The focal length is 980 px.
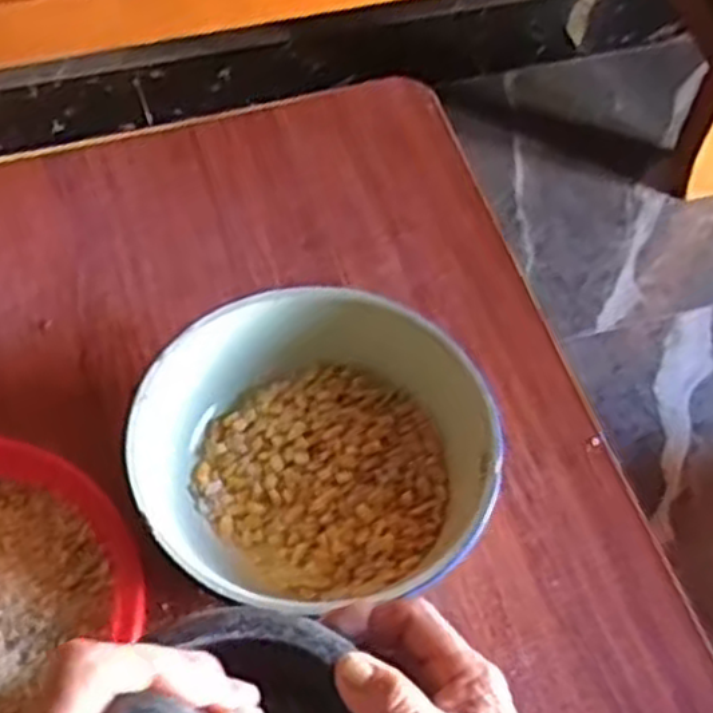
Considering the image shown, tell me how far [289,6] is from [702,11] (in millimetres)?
768

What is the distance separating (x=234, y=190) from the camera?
0.713m

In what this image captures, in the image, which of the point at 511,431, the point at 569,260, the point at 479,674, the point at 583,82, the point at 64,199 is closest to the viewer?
the point at 479,674

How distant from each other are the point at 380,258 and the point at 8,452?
279mm

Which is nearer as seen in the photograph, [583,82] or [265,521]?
[265,521]

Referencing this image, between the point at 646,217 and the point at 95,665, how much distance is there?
1.446 meters

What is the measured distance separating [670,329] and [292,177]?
0.879 meters

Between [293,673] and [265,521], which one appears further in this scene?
[265,521]

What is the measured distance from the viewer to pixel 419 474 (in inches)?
22.28

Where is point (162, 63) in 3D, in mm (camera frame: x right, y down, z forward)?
(-307, -458, 1581)

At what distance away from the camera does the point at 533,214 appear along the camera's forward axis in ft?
4.981

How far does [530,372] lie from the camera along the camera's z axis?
2.082 feet

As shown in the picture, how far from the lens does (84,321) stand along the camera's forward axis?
2.094 feet

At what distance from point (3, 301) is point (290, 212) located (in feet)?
0.681

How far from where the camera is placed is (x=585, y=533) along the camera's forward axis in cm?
57.4

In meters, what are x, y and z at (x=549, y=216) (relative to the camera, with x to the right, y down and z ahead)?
(0.301, -0.217, 1.581)

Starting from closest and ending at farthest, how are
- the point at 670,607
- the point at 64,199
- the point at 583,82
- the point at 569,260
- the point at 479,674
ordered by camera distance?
the point at 479,674 → the point at 670,607 → the point at 64,199 → the point at 569,260 → the point at 583,82

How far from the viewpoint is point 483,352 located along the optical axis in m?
0.646

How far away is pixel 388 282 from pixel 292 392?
0.120 m

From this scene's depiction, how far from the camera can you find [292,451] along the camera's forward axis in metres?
0.576

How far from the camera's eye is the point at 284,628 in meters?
0.421

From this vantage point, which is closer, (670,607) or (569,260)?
(670,607)

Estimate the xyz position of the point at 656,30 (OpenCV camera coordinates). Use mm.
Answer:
(539, -585, 1861)
